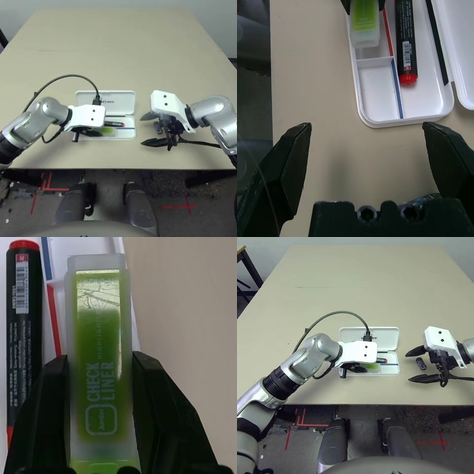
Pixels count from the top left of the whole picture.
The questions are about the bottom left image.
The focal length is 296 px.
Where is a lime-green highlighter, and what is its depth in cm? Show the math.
Pixel: (100, 344)
Opposite edges: (69, 369), (131, 366)
Span in pixels = √((131 - 69)² + (369 - 366)²) = 62 px
True span ≈ 2.4 cm
Depth = focal length × true span / span in pixels = 296 × 2.4 / 62 = 11.5 cm
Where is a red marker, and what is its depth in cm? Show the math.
Pixel: (21, 330)
Opposite edges: (7, 342), (41, 342)
Span in pixels = 41 - 7 = 34 px
True span ≈ 1.7 cm
Depth = focal length × true span / span in pixels = 296 × 1.7 / 34 = 14.8 cm
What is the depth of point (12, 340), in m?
0.145
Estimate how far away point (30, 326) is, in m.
0.145
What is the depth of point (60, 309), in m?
0.152
